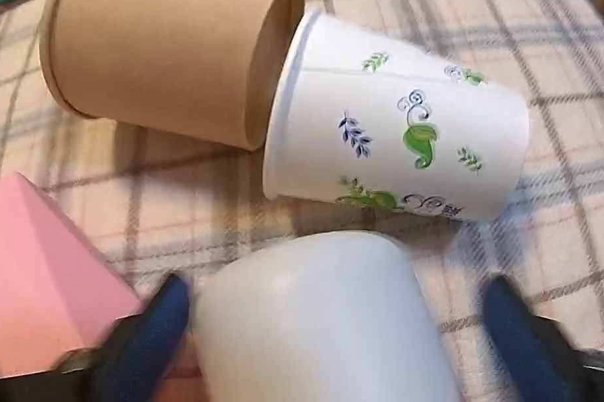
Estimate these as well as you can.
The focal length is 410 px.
Query: Once the picture is rotated 180 degrees, which would have the larger top-origin y pixel value, the leaf-print paper cup located at (398, 133) or the white plastic cup located at (344, 383)?
Result: the leaf-print paper cup
Query: Suppose a toy car drives from the leaf-print paper cup located at (398, 133) straight to the photo's right side. Does it have to cross the middle of the photo?
Result: no
Query: Suppose a person claims the leaf-print paper cup located at (398, 133) is farther from the lens than the white plastic cup located at (344, 383). Is that person wrong or right?
Result: right
Query: Turned upside down by a half turn, would the image show the leaf-print paper cup located at (398, 133) in its left half?
Result: yes
